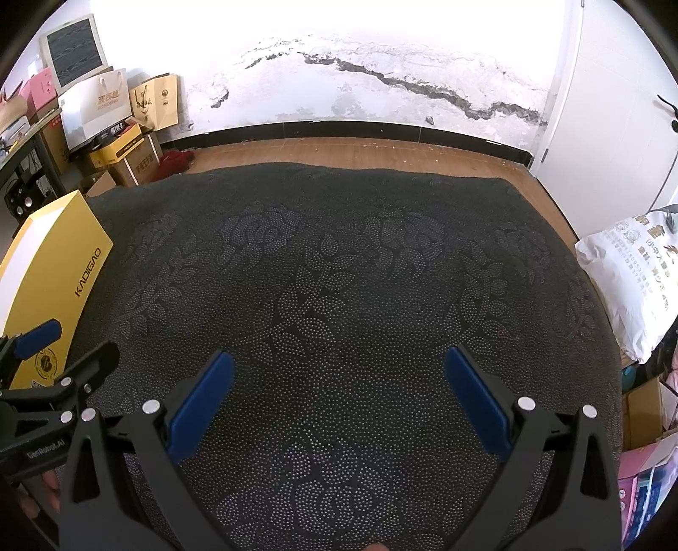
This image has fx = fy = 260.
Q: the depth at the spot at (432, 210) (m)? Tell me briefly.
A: 0.300 meters.
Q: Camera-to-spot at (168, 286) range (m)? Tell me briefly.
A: The camera is 0.233 meters from the spot at (168, 286).
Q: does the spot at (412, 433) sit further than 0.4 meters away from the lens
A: No.
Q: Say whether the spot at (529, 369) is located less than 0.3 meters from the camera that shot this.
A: Yes.
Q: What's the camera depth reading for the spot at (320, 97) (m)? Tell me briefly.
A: 1.165 meters or so.
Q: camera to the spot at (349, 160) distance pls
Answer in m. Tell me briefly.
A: About 1.196 meters.
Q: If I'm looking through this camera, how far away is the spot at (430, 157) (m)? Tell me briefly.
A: 1.245 meters from the camera.
